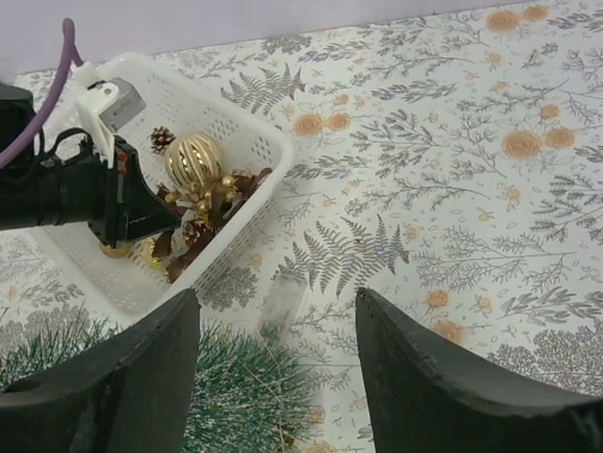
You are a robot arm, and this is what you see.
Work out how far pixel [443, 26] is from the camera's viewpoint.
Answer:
Depth: 66.3 cm.
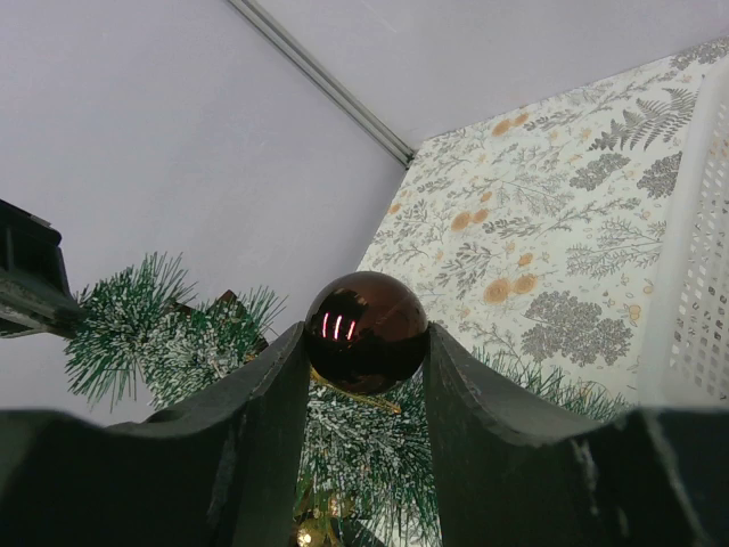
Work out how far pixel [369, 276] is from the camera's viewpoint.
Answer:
Depth: 13.2 cm.
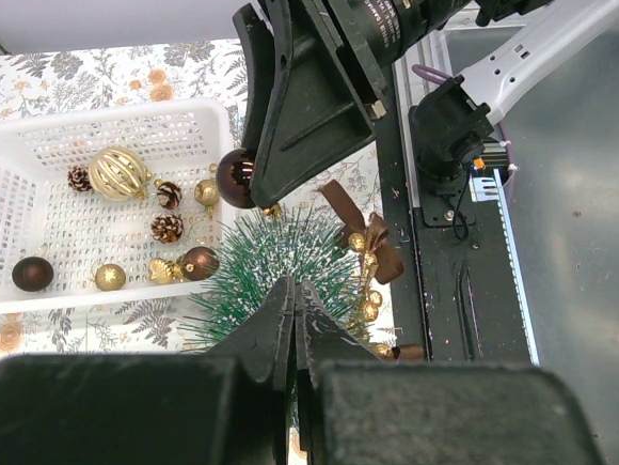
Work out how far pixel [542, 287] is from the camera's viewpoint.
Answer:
Depth: 54.8 cm.
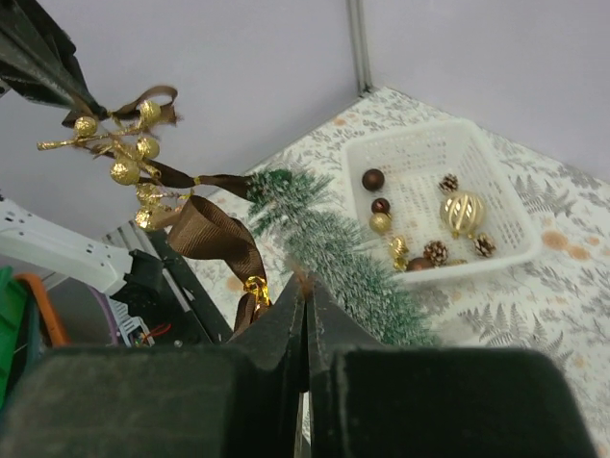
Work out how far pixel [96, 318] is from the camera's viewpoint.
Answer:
Depth: 74.5 cm.
